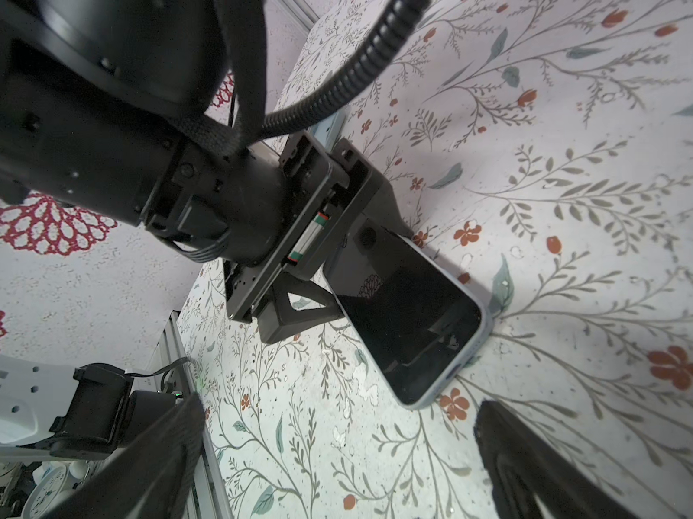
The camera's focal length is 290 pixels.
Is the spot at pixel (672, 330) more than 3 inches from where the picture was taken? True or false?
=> True.
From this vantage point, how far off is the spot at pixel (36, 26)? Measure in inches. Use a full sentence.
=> The spot at pixel (36, 26) is at a depth of 3.1 inches.
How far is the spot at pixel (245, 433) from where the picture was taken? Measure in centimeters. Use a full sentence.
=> From where the picture was taken, the spot at pixel (245, 433) is about 29.0 centimeters away.
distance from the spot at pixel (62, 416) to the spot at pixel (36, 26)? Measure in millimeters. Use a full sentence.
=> The straight-line distance between the spot at pixel (62, 416) and the spot at pixel (36, 26) is 359 millimeters.
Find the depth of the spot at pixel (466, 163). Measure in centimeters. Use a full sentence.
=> From where the picture was taken, the spot at pixel (466, 163) is about 21.0 centimeters away.
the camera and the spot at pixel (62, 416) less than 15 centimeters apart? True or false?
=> False.
